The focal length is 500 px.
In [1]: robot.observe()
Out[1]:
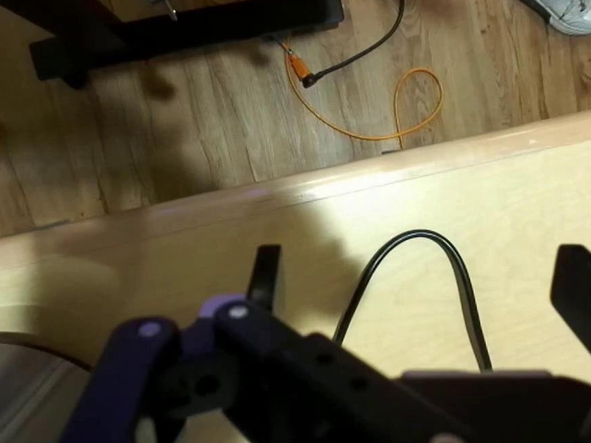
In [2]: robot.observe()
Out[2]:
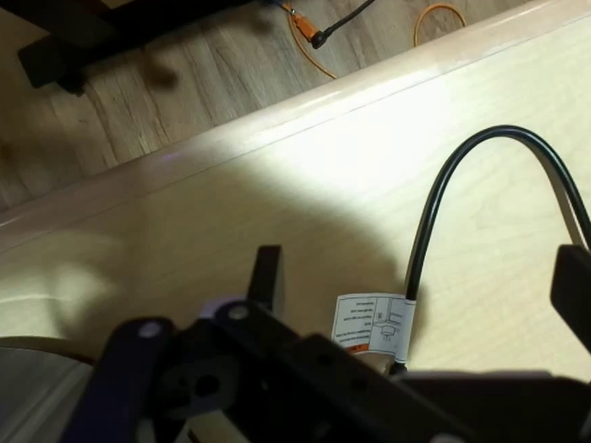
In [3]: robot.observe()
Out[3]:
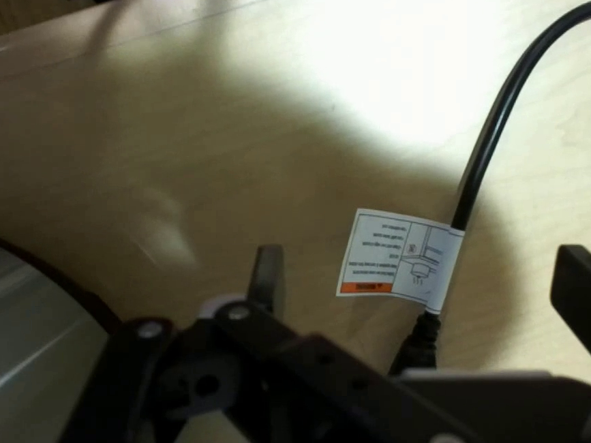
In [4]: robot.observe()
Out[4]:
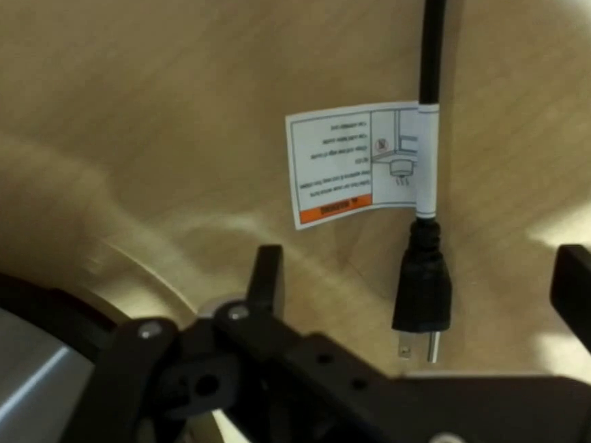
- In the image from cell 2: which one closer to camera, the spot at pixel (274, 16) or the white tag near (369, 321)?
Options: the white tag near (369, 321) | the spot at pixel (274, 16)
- the white tag near (369, 321)
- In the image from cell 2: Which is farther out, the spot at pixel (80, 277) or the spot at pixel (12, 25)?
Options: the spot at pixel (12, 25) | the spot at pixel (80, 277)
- the spot at pixel (12, 25)
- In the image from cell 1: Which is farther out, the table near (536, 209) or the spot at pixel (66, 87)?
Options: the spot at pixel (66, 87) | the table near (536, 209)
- the spot at pixel (66, 87)
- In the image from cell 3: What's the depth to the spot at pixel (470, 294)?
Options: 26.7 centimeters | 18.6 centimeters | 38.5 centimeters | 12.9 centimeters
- 26.7 centimeters
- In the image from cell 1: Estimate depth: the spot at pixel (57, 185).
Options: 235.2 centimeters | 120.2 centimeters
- 120.2 centimeters
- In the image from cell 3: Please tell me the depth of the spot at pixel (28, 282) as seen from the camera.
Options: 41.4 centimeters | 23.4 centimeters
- 23.4 centimeters
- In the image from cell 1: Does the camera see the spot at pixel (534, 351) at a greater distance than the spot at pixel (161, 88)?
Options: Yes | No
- No
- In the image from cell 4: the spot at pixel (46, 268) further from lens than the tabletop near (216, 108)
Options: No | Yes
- Yes
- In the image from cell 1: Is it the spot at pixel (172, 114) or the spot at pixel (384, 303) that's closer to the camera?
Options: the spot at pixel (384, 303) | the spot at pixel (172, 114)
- the spot at pixel (384, 303)
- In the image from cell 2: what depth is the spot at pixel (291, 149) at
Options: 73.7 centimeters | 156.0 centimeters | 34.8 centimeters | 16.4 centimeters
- 34.8 centimeters
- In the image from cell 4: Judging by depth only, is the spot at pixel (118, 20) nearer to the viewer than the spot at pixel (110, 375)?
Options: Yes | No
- No
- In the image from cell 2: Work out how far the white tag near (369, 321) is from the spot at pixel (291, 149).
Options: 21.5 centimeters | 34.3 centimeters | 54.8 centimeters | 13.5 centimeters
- 13.5 centimeters
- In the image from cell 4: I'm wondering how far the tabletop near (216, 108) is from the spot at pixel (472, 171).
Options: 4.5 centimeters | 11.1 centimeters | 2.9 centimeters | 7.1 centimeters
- 11.1 centimeters
